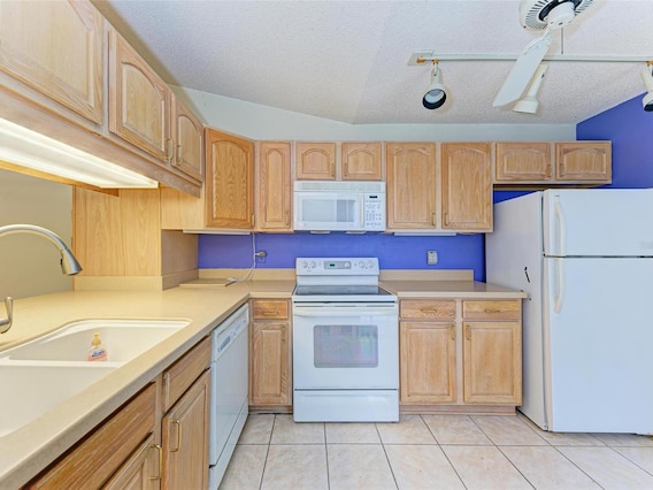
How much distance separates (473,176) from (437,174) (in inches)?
11.1

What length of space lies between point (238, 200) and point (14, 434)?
1955 millimetres

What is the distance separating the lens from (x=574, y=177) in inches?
103

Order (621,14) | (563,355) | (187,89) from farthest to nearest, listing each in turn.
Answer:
(187,89) → (563,355) → (621,14)

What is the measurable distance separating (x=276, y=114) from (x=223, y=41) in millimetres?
915

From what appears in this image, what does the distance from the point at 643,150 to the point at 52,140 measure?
11.3 feet

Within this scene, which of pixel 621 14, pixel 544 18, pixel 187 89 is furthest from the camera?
pixel 187 89

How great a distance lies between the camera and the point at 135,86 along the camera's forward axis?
4.33 feet

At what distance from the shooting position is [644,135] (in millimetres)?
2330

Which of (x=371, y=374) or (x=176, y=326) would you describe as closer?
(x=176, y=326)

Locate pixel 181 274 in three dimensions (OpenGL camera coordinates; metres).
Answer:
(-1.13, -0.23, -2.38)

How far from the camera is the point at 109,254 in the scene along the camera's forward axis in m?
2.06

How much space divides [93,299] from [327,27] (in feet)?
6.40

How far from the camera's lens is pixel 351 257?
2808 millimetres

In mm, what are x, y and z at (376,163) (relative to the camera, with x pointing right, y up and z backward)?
(391, 647, -2545)

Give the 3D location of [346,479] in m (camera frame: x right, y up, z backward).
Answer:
(0.10, -1.21, -1.64)

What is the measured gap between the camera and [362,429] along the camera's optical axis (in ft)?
6.80

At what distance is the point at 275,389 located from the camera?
7.12ft

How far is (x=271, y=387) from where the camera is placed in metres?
2.17

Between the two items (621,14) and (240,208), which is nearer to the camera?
(621,14)

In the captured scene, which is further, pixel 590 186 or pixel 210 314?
pixel 590 186

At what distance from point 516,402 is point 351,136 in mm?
2393

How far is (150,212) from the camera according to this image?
82.7 inches
